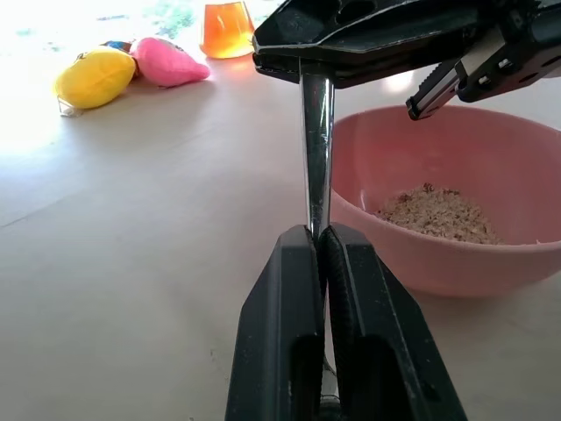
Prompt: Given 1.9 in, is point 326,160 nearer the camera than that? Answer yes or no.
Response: No

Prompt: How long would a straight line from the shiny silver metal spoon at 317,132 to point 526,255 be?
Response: 3.6 in

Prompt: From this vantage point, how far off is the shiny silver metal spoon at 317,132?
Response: 4.1 in

